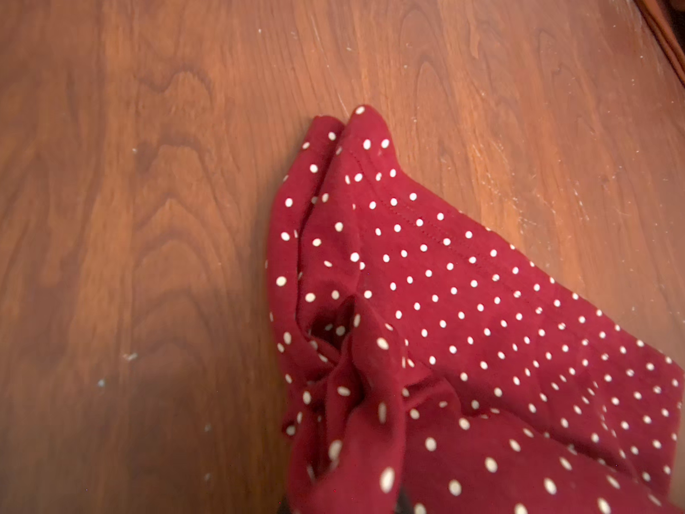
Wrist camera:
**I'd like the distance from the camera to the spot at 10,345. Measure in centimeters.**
8.7 cm

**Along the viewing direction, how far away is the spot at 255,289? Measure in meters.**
0.114 m

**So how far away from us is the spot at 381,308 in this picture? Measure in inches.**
5.1 in

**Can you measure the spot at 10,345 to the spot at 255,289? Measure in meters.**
0.072 m

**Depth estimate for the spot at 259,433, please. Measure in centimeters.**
10.3 cm

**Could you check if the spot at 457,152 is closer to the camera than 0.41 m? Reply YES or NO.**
YES

